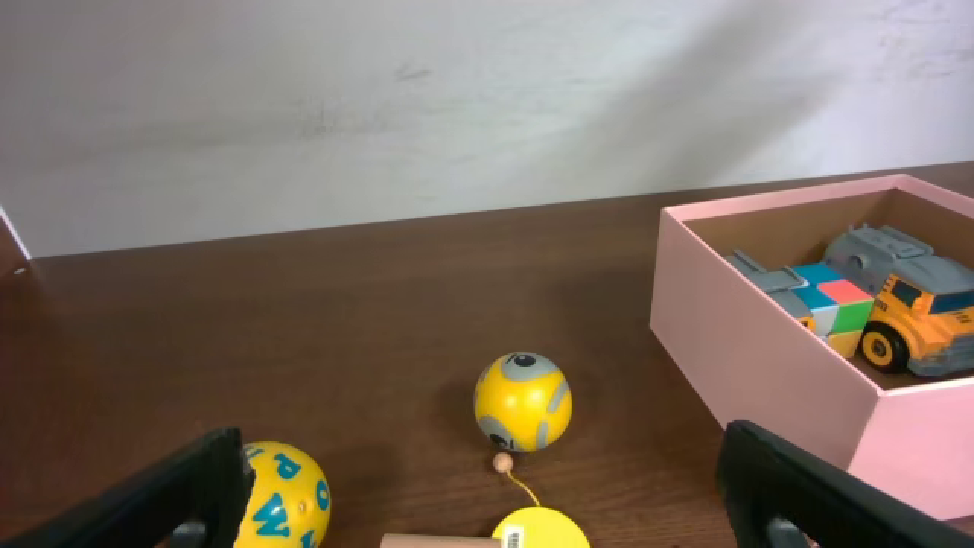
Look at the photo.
**Question:** Tell me the width of the ball at (522, 395) in the real world. Use a full sentence.
**Answer:** The estimated width of the ball at (522, 395) is 2 inches.

**Question:** Using depth, how far is the box at (884, 423) from the ball at (522, 395)? Use a full sentence.
**Answer:** The straight-line distance between the box at (884, 423) and the ball at (522, 395) is 6 inches.

**Question:** Find the depth of the ball at (522, 395). Use a full sentence.
**Answer:** By my estimate, the ball at (522, 395) is 11 inches from the camera.

